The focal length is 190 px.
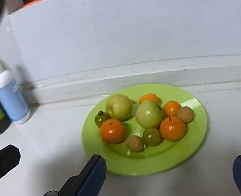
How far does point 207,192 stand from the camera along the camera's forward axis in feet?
0.700

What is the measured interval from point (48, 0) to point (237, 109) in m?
0.451

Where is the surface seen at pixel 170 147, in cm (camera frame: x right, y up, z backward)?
(7.4, -7.7, -28.1)

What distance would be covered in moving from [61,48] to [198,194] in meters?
0.393

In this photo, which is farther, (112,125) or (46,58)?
(46,58)

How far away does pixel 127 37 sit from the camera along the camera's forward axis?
0.388 metres

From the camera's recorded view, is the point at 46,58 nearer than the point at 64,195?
No

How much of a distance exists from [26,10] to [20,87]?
0.216m

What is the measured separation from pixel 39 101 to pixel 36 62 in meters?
0.109

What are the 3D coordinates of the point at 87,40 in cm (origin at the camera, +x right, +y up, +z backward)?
(-7.6, 12.2, -40.3)

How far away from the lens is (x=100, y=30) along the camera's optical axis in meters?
0.387

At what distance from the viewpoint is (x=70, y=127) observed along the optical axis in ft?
1.293

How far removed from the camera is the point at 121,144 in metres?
0.316

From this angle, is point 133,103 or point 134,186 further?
point 133,103

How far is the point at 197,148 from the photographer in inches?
10.86

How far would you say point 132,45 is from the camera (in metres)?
0.397

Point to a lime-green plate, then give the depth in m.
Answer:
(192, 138), 0.275 m

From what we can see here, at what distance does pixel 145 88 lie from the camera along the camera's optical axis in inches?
16.17
